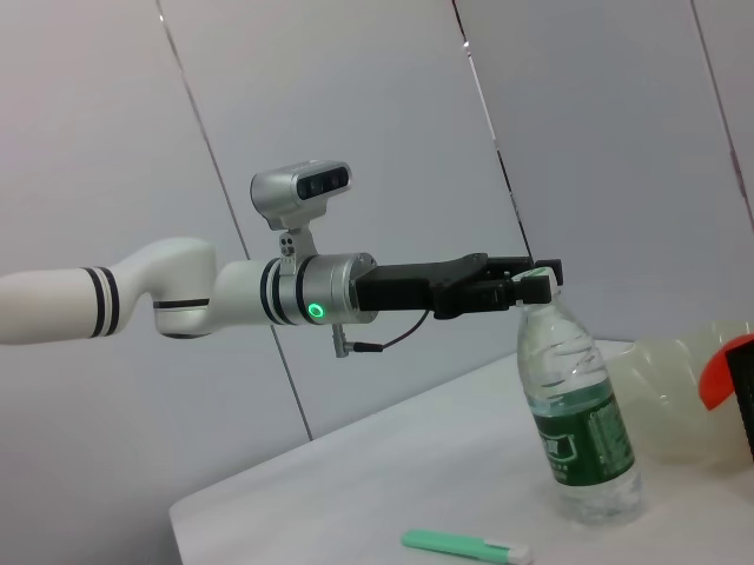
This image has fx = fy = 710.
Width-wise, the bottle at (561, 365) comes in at 5.8 centimetres.
